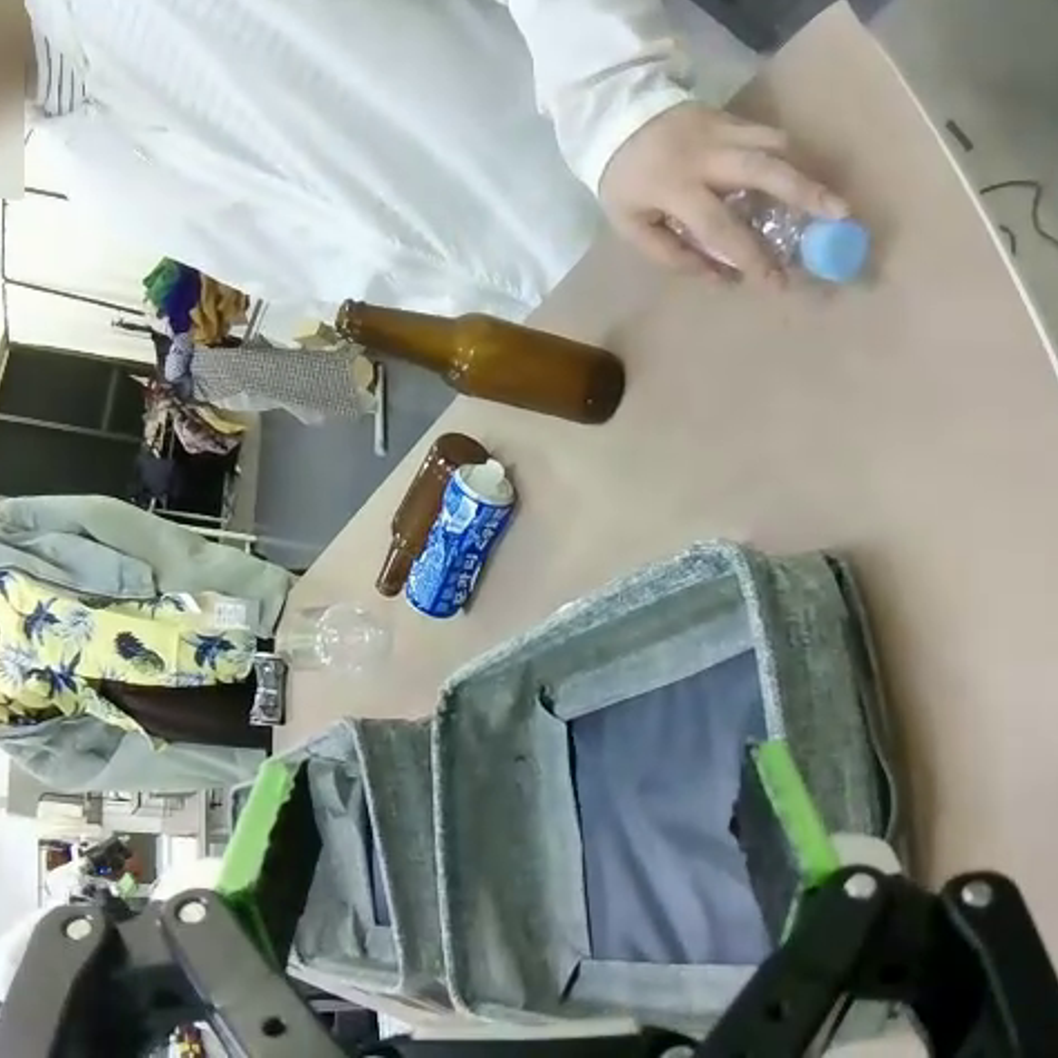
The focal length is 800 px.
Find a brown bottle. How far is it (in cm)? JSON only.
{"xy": [496, 360], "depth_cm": 49.1}
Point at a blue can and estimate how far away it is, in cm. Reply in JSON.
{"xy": [476, 505], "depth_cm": 61.7}
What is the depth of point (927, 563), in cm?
31.5
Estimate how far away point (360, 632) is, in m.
0.913
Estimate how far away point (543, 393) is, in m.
0.515
